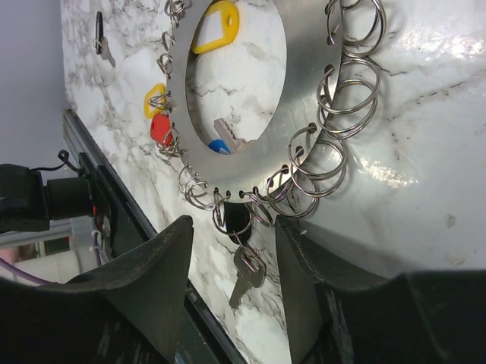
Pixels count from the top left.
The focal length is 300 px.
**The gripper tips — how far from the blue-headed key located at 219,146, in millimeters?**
55 mm

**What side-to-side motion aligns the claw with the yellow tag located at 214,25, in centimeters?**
1.1 cm left

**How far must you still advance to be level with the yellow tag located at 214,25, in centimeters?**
10.4 cm

